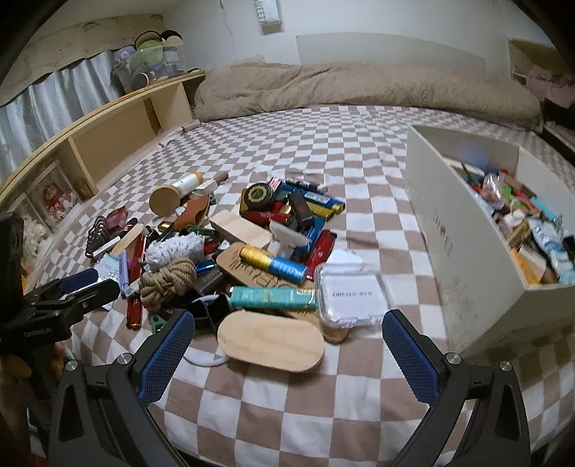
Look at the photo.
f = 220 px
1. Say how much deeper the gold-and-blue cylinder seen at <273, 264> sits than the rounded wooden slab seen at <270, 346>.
It's 6.5 cm farther away.
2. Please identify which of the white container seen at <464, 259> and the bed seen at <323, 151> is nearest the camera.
It's the white container.
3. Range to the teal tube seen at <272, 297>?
The camera is 20.5 cm from the teal tube seen at <272, 297>.
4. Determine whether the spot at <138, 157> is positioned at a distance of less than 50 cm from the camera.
No.
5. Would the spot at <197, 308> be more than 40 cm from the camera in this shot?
No.
